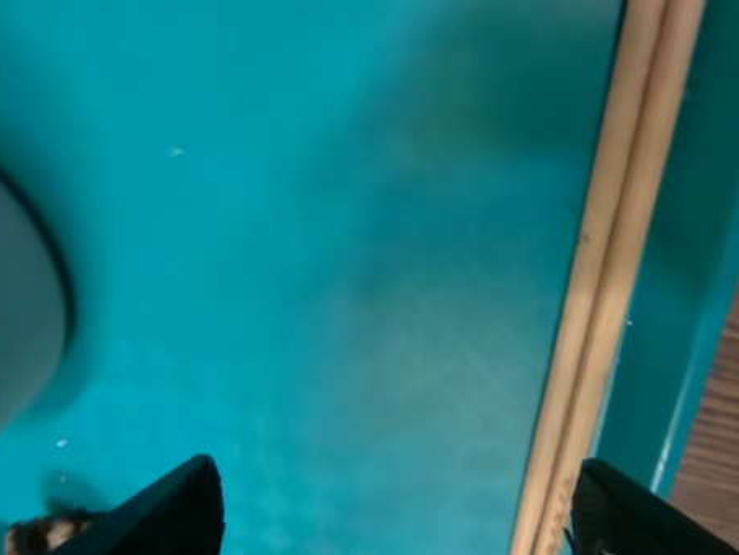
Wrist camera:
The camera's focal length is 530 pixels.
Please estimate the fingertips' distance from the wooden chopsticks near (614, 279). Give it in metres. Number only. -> 0.072
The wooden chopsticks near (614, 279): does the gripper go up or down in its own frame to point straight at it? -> up
